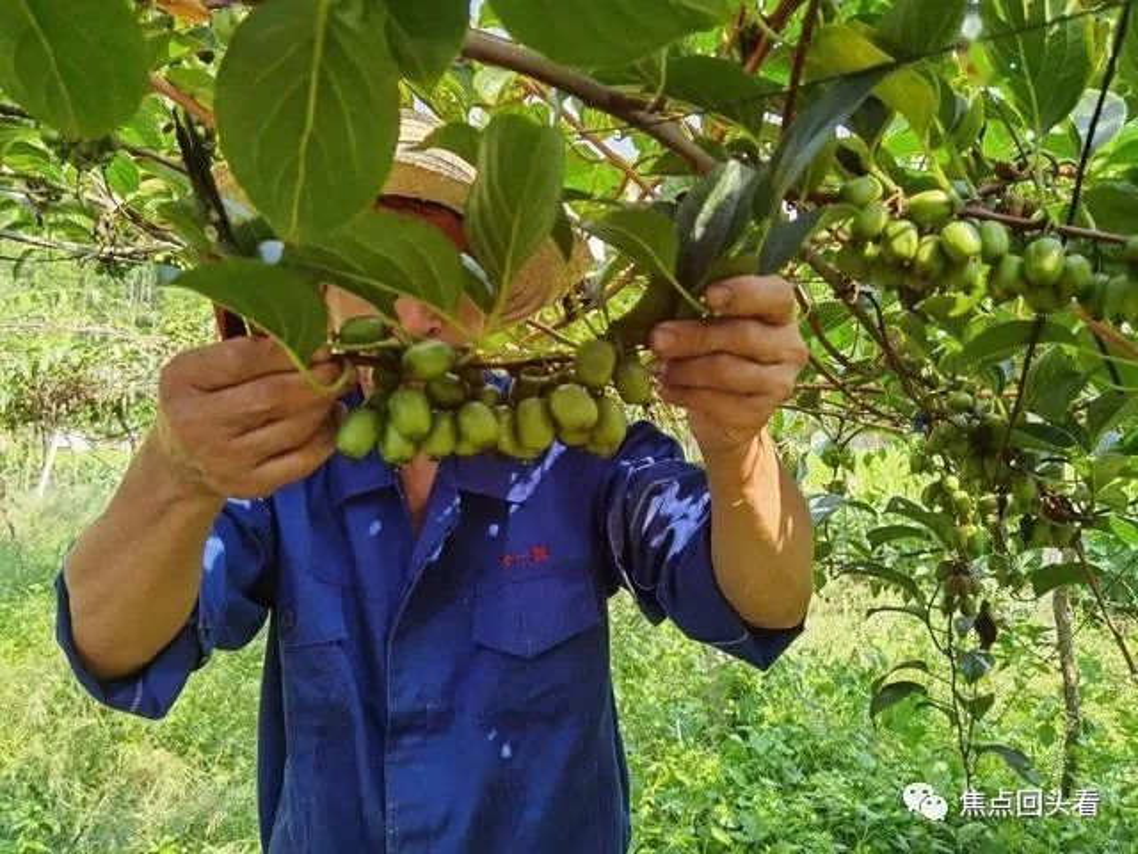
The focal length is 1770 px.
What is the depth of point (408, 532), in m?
1.805
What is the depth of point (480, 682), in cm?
177.9
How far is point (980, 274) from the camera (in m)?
1.241
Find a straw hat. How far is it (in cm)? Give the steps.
Location: (454, 193)
Edge pixels: (223, 168), (578, 278)
Apparent size = √((578 - 223)² + (278 - 168)²) = 372 px
Real size ≈ 34.7 cm
Distance from the camera = focal length · real size / apparent size = 1770 · 34.7 / 372 = 165.1 cm
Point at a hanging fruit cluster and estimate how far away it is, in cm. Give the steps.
Location: (484, 406)
Edge pixels: (356, 410), (648, 402)
Apparent size = √((648 - 356)² + (410 - 402)²) = 292 px
Real size ≈ 18.3 cm
Distance from the camera = focal length · real size / apparent size = 1770 · 18.3 / 292 = 110.9 cm
